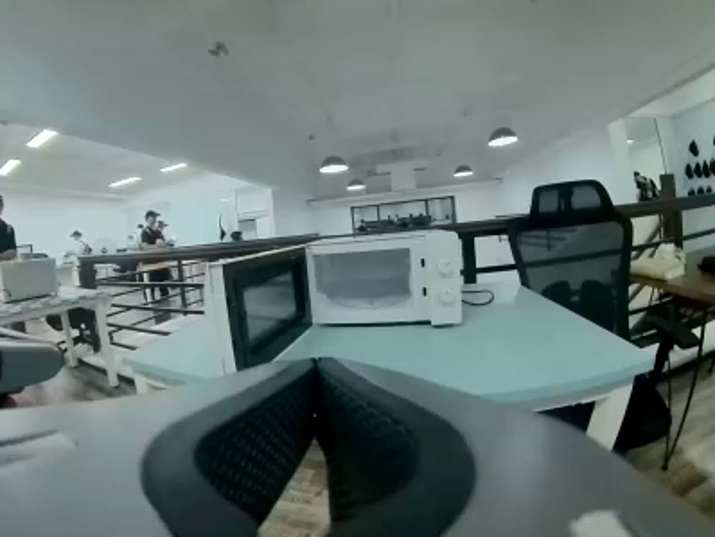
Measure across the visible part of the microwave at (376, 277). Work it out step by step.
True span ≈ 45.8 cm
Opposite edges: (308, 277), (460, 277)
Span in pixels = 460 − 308 = 152 px
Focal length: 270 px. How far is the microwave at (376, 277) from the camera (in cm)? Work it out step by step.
Distance = focal length × true span / span in pixels = 270 × 45.8 / 152 = 81.4 cm
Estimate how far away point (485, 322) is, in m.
0.72
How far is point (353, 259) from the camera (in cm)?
85.3
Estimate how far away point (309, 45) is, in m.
2.94
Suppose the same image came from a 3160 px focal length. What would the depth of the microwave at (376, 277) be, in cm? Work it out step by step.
Distance = focal length × true span / span in pixels = 3160 × 45.8 / 152 = 952.2 cm
